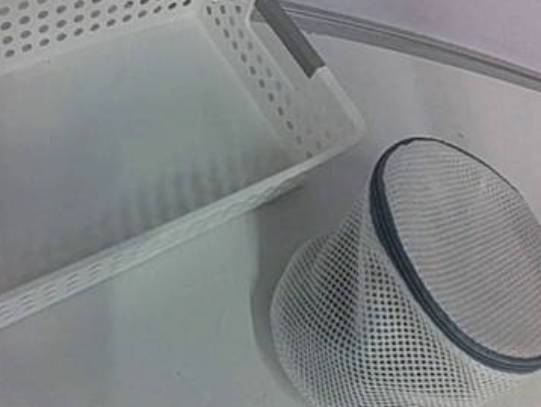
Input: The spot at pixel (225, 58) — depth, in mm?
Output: 446 millimeters
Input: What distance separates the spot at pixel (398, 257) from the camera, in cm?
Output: 25 centimeters
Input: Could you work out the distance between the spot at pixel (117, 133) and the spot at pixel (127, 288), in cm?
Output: 12 centimeters
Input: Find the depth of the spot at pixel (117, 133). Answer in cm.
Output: 38 centimeters
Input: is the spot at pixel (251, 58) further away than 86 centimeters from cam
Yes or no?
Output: No
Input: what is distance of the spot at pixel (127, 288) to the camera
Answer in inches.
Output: 13 inches
